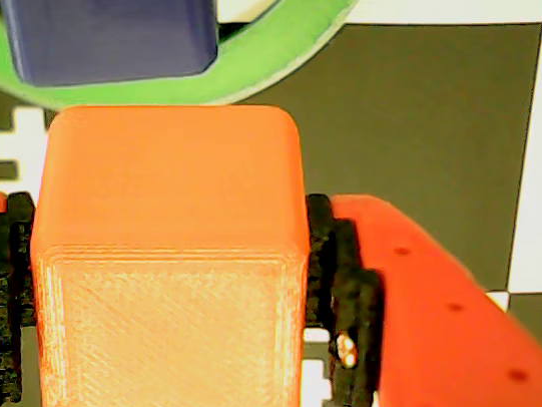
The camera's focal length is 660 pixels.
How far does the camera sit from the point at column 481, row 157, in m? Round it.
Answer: Looks like 0.16 m.
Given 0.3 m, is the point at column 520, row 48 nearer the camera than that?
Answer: yep
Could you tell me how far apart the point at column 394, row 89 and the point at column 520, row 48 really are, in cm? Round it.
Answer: Roughly 3 cm in a straight line.
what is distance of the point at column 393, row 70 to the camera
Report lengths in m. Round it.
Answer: Somewhere near 0.15 m.
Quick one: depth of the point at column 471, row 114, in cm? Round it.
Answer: Its depth is about 15 cm.
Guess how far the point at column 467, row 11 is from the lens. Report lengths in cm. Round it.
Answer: Close to 14 cm.
